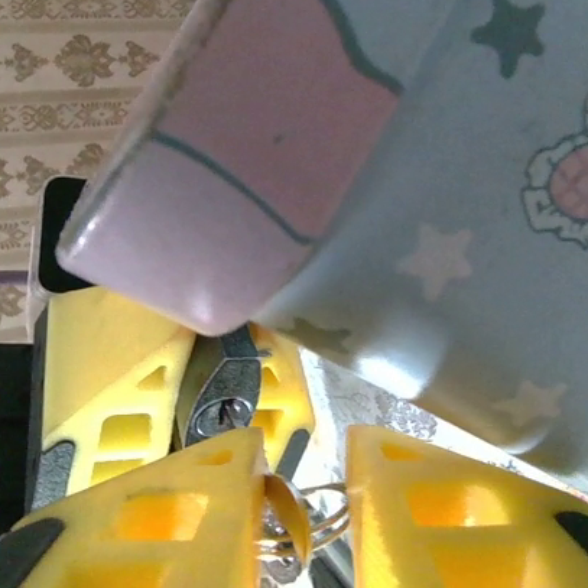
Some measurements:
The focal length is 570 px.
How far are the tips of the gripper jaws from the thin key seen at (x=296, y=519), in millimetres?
~10 mm
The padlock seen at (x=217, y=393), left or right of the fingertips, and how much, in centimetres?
left: 1.7 cm
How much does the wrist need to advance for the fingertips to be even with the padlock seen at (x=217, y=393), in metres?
~0.015 m
